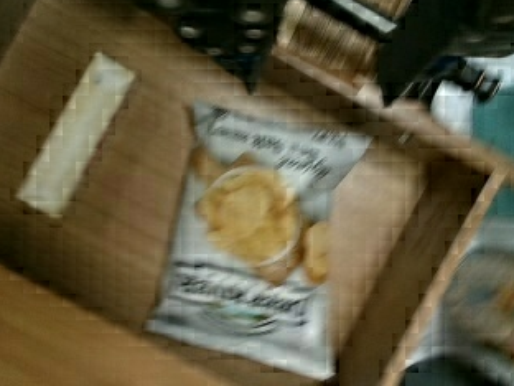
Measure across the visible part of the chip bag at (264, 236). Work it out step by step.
Physical span ~ 16.9 cm
Edges: (238, 354), (289, 124)
Span in pixels = sqrt((289 - 238)**2 + (354 - 124)**2) = 236 px
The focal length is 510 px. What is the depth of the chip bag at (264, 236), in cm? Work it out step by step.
Distance = focal length * physical span / span in pixels = 510 * 16.9 / 236 = 36.5 cm
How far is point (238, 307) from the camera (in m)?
0.358
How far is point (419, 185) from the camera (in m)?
0.394
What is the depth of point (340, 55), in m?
0.410
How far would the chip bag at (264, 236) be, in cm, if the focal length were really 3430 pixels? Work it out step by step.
Distance = focal length * physical span / span in pixels = 3430 * 16.9 / 236 = 245.6 cm
